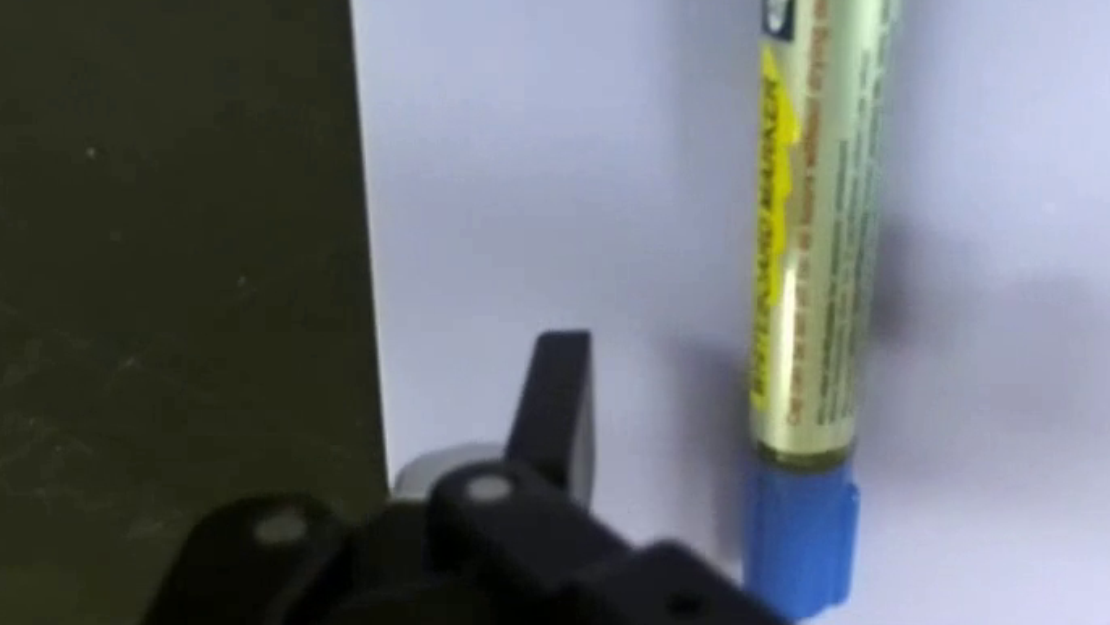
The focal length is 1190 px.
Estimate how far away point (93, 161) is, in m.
0.183
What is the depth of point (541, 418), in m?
0.132
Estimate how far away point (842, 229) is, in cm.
17.8
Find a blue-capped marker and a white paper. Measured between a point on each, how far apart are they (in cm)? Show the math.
Blue-capped marker: at (830, 177), depth ≈ 17.2 cm
White paper: at (1099, 63), depth ≈ 17.9 cm
Offset in the image plane ≈ 4.5 cm
Depth offset = 17.9 - 17.2 = 0.7 cm
Straight-line distance = sqrt(offset in the image plane^2 + depth offset^2) = sqrt(4.5^2 + 0.7^2) = 4.6 cm
